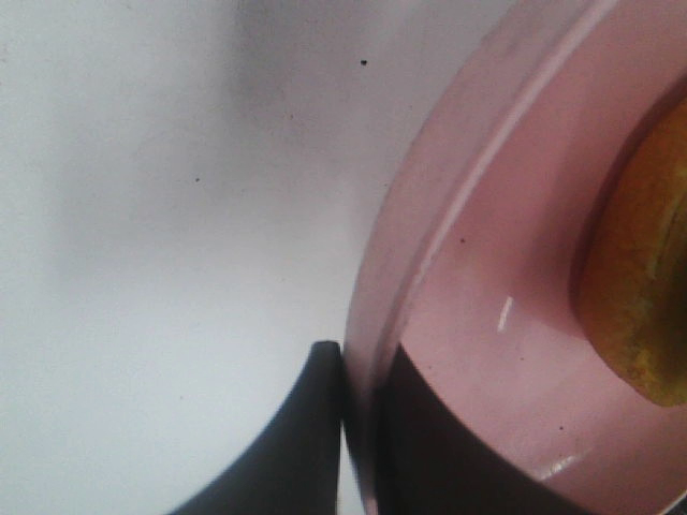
Question: Say whether the spot at <295, 180> sits closer to the lens than the spot at <306, 422> does.
(A) Yes
(B) No
Answer: (B) No

Question: What depth does the camera see the spot at <6, 320> at?
(A) 9.1 cm
(B) 16.0 cm
(C) 28.0 cm
(D) 5.2 cm
Answer: (B) 16.0 cm

Question: Work out whether the spot at <81, 53> or the spot at <325, 249> is the more distant one.
(A) the spot at <81, 53>
(B) the spot at <325, 249>
Answer: (B) the spot at <325, 249>

Question: how far is the spot at <325, 249> from the spot at <292, 103> in real life
(A) 3.1 cm
(B) 1.8 cm
(C) 5.3 cm
(D) 1.0 cm
Answer: (C) 5.3 cm

Question: How far is the spot at <295, 180> away from the spot at <81, 53>?
(A) 14.5 cm
(B) 29.5 cm
(C) 7.1 cm
Answer: (C) 7.1 cm

